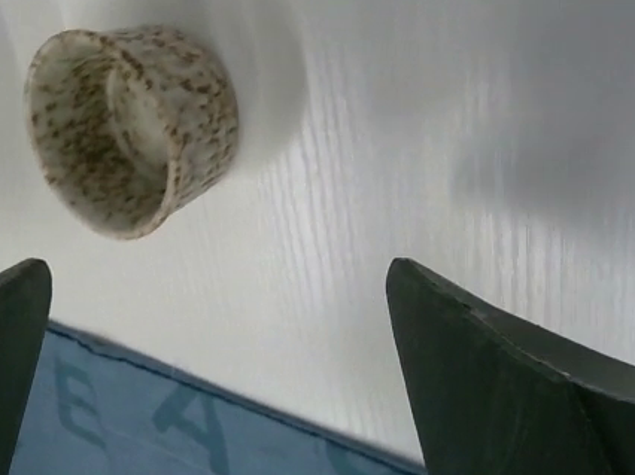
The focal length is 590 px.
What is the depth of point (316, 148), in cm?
18.8
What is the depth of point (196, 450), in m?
0.29
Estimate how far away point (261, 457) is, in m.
0.26
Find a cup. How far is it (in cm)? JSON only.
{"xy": [131, 107], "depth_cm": 22.6}
